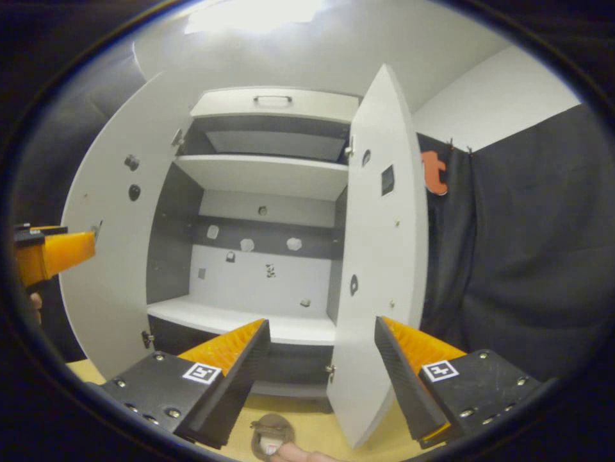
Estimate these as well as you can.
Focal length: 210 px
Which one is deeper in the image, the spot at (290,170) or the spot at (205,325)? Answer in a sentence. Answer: The spot at (290,170) is further.
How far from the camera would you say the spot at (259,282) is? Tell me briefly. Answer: 68.4 cm.
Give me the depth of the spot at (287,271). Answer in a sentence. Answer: It's roughly 69.8 cm from the lens.
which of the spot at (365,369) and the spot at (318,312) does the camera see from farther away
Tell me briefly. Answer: the spot at (318,312)
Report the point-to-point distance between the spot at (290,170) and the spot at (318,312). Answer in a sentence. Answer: They're about 54.2 cm apart.
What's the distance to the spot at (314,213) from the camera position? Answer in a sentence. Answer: It's about 73.1 cm away.
